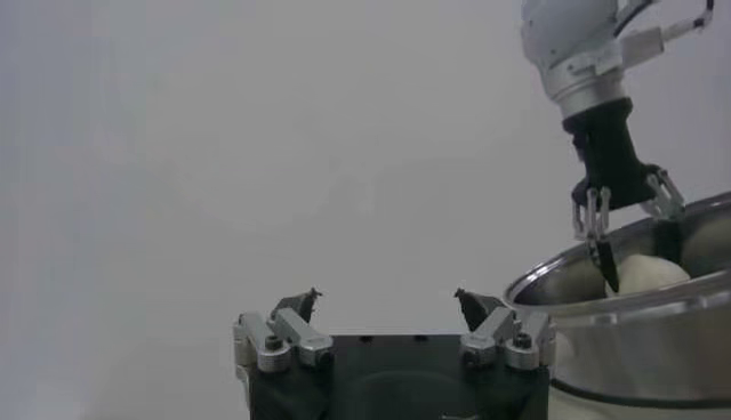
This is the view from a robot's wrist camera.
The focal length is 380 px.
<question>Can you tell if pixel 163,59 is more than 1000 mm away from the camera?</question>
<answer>no</answer>
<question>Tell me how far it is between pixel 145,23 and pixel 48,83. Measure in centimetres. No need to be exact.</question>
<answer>18 cm</answer>
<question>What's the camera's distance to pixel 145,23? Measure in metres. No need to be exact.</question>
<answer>0.62 m</answer>
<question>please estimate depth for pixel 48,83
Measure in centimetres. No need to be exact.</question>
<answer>60 cm</answer>
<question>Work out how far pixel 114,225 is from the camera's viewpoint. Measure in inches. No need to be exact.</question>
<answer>24 in</answer>
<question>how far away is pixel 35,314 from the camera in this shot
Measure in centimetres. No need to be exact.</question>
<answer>59 cm</answer>
